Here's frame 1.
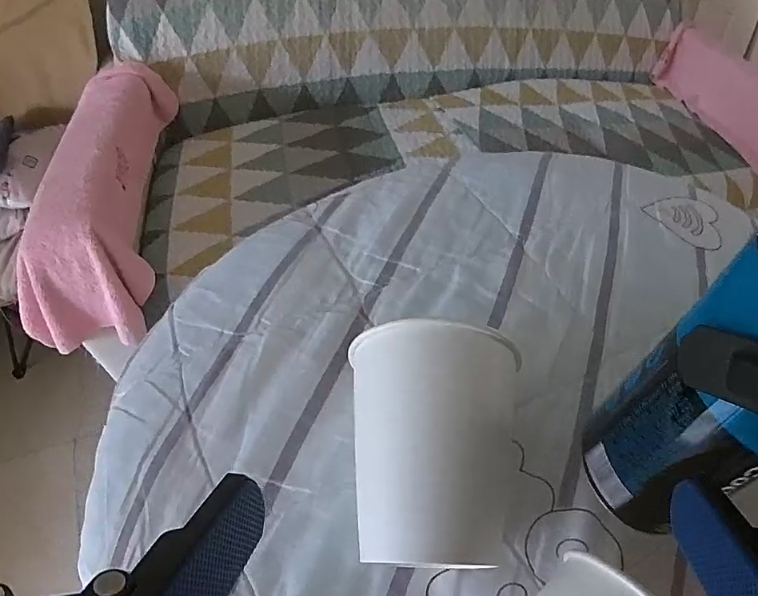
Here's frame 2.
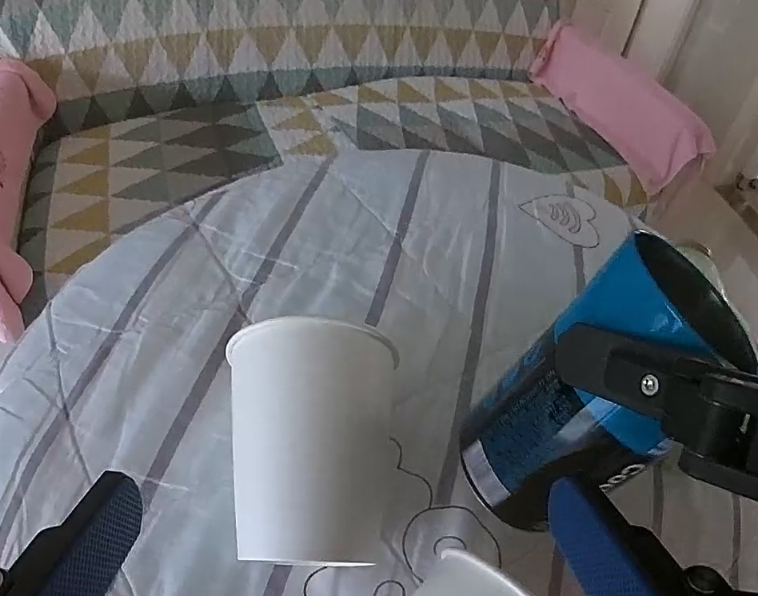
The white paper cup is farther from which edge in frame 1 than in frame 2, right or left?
left

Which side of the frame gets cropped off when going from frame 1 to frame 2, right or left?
left

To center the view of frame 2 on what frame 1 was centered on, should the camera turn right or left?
left

